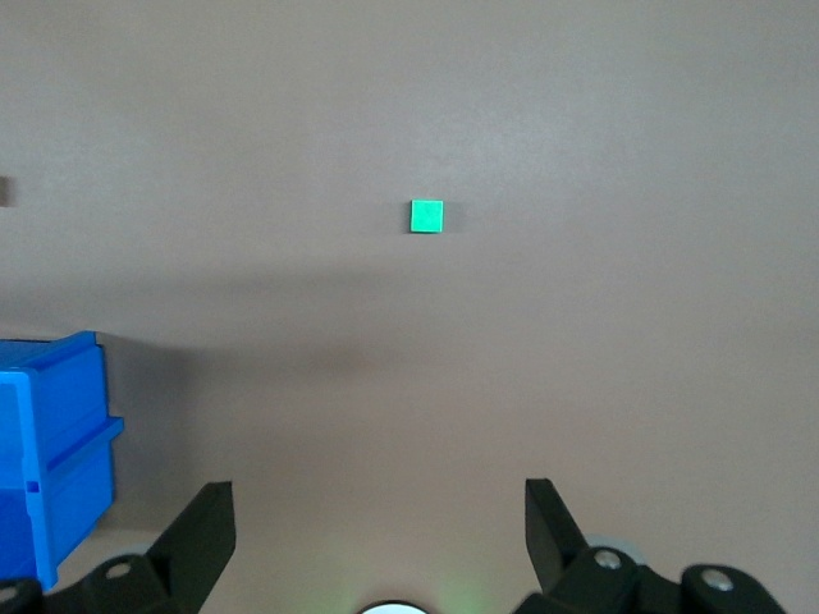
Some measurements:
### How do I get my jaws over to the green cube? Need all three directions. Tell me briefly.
It's 1.3 inches right, 4.8 inches up and 16.3 inches forward.

